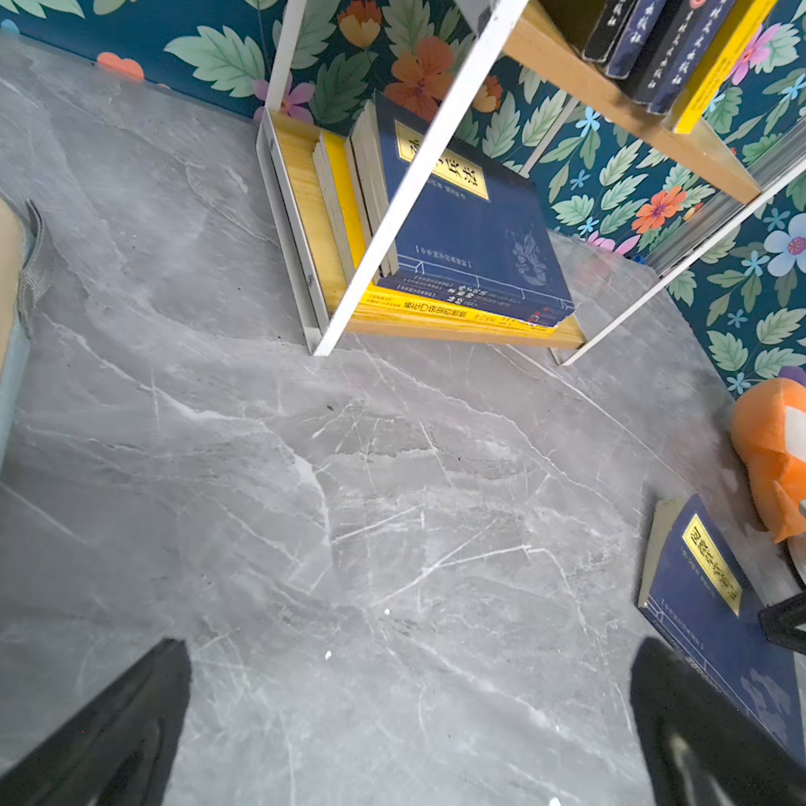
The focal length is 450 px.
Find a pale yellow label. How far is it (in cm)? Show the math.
Position in the image: (696, 539)
Edges: (688, 524), (740, 609)
Apparent size = √((740 - 688)² + (609 - 524)²) = 100 px
Actual size ≈ 8.7 cm
Distance = focal length · actual size / apparent size = 450 · 8.7 / 100 = 39.1 cm
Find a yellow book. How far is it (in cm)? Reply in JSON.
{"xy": [732, 40], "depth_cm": 19.2}
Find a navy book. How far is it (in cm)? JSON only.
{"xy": [701, 602], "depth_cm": 38.7}
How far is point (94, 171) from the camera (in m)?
0.292
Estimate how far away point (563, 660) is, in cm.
30.1
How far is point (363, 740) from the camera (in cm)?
21.7
